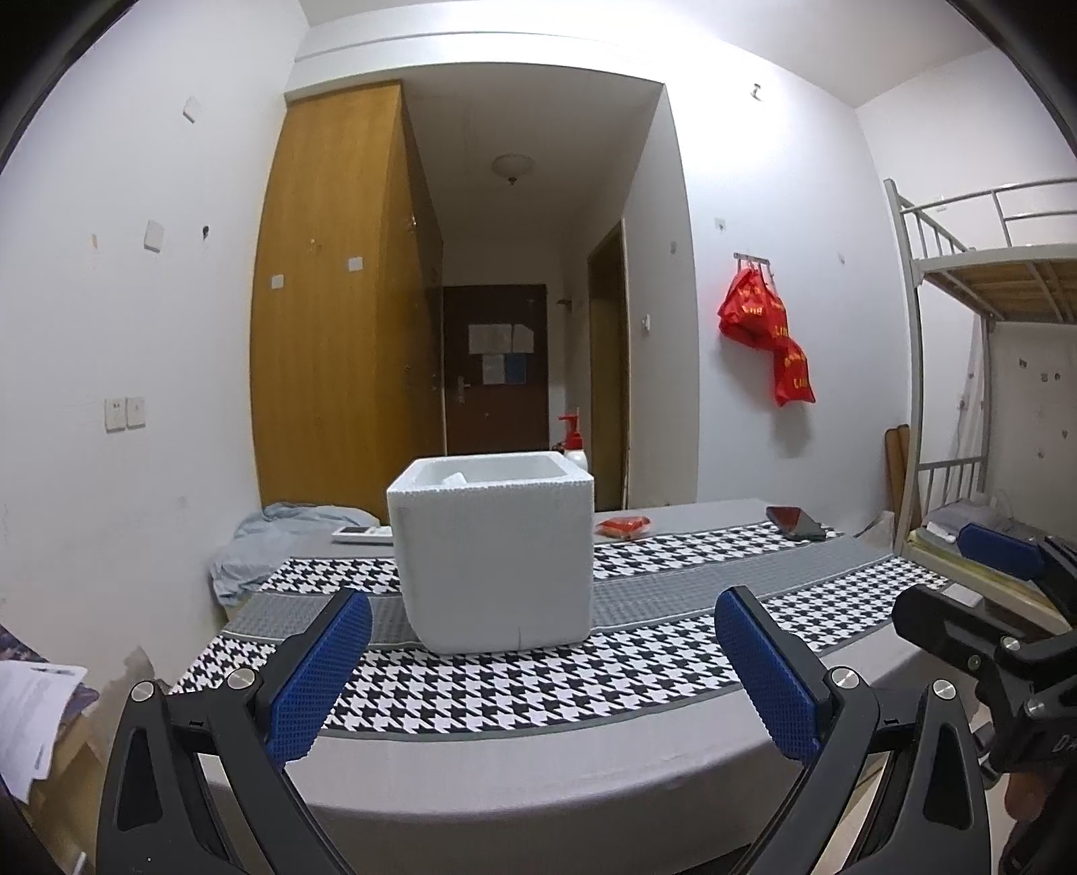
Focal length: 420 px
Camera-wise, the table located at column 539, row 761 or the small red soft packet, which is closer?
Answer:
The table.
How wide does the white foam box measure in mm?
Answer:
170 mm.
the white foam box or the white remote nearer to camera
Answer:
The white foam box.
